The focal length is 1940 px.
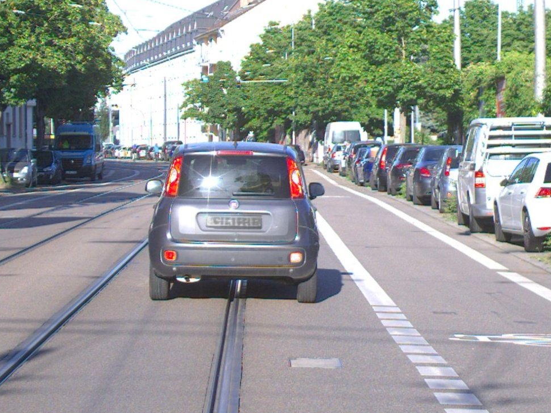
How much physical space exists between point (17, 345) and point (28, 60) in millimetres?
56623

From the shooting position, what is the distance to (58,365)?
13294 millimetres

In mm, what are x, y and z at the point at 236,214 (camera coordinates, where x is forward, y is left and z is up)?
(17469, 346, -72)

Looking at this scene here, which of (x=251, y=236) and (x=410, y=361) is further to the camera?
(x=251, y=236)

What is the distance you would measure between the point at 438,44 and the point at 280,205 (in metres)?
49.6

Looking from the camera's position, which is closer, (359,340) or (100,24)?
(359,340)

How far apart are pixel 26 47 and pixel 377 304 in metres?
52.4

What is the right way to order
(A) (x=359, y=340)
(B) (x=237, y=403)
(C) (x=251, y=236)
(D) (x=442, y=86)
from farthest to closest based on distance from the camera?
1. (D) (x=442, y=86)
2. (C) (x=251, y=236)
3. (A) (x=359, y=340)
4. (B) (x=237, y=403)

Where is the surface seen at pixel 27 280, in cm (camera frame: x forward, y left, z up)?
(2086, 267, -79)

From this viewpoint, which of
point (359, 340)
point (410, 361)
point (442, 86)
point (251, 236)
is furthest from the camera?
point (442, 86)

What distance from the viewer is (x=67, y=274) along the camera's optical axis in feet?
71.6

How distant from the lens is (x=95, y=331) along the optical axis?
613 inches

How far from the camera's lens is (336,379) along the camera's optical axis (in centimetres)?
1247

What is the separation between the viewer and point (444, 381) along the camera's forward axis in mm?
12655

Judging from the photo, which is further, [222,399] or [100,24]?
[100,24]

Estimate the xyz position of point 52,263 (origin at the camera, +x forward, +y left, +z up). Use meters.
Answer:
(23.89, 2.74, -0.70)

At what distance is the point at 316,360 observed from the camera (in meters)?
13.7

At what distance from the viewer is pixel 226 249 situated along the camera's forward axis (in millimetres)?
17446

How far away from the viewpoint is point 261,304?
17947 millimetres

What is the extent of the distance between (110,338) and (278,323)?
70.2 inches

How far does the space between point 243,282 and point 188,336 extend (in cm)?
336

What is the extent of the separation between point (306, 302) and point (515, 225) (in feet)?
44.1

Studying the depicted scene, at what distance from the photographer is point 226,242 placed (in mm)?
17496
